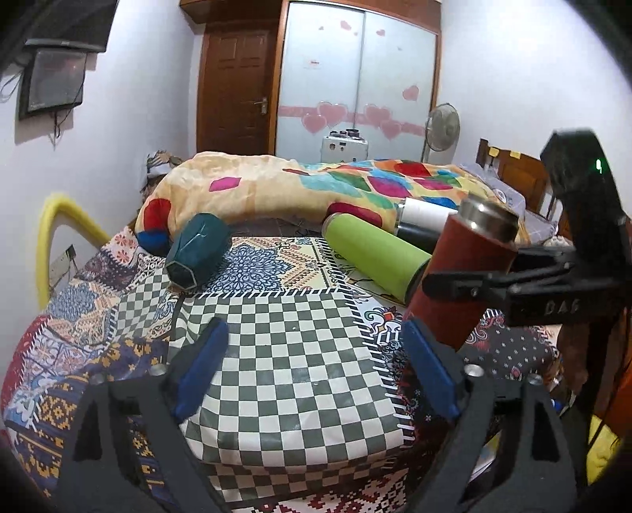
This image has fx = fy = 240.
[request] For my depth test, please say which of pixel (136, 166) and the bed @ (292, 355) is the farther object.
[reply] Pixel (136, 166)
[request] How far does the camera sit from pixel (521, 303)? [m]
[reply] 0.081 m
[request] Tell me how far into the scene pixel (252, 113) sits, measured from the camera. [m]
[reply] 2.278 m
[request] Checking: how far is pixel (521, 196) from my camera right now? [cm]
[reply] 93.6 cm
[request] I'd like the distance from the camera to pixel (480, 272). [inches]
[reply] 4.7 in
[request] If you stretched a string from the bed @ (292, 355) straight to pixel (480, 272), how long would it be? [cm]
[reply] 16.5 cm
